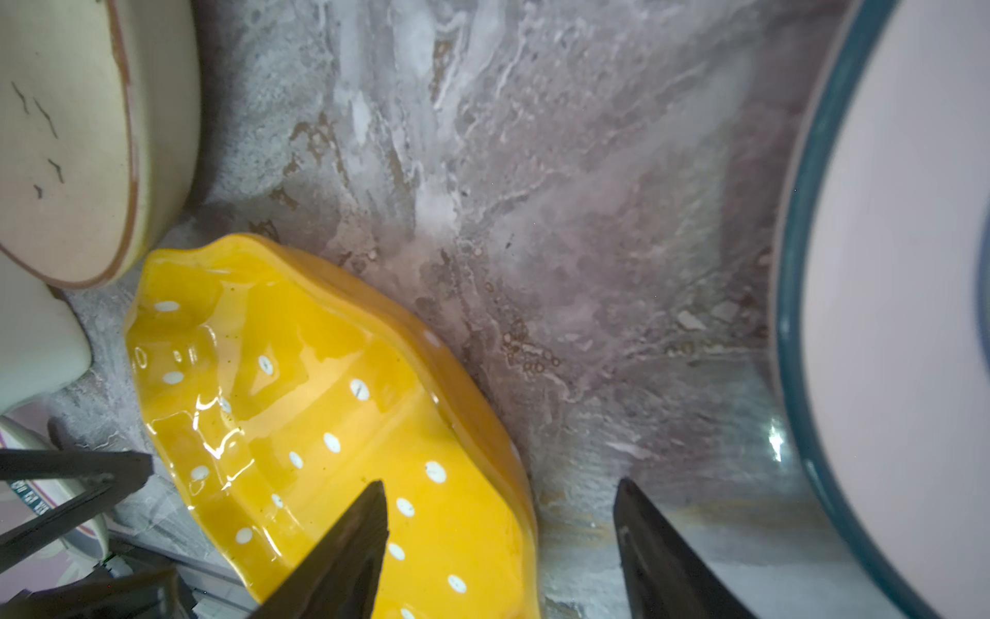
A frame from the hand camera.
Input: how much to nudge the hand left or right for the dotted yellow plate at pixel column 304, row 394
Tell me briefly.
Output: Maybe 7.5 cm left.
Input: Side offset from my fingertips to the pale plate at pixel column 885, row 379? Tell me briefly.
Output: About 7.3 cm right.
Input: how far do I still have to push forward to be even with the dotted yellow plate at pixel column 304, row 394
Tell me briefly.
Output: Estimated 4.6 cm.
Input: Need depth of the pale plate at pixel column 885, row 379 from the camera. Tell me briefly.
Output: 6.5 cm, roughly.
Input: What is the up/down distance the TCP must travel in the tool frame to align with the pale plate at pixel column 885, row 379? Answer in a sentence.
Output: Moving 4.6 cm up aligns it.
